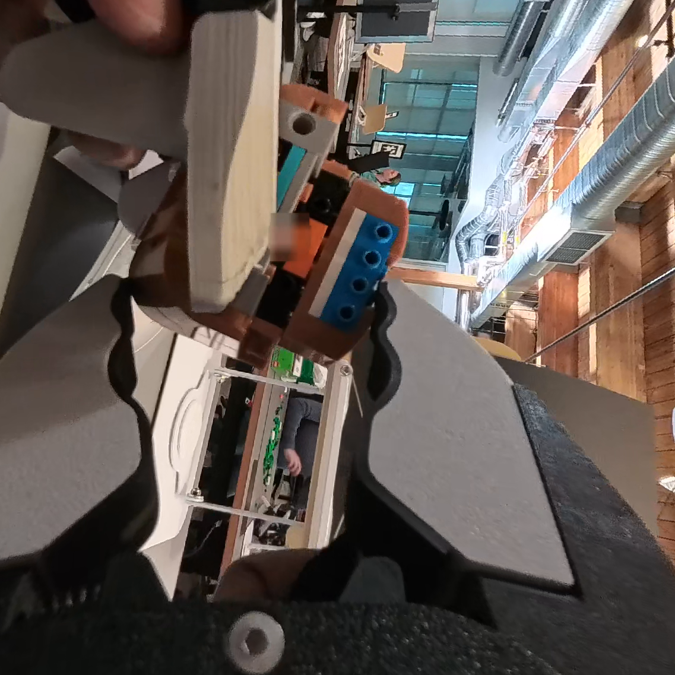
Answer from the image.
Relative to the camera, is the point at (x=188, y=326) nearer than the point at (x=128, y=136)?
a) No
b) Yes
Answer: a)
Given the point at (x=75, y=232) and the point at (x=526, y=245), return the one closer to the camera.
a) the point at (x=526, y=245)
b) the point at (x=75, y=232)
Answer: b)
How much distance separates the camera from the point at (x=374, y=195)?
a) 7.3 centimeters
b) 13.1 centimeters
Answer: b)
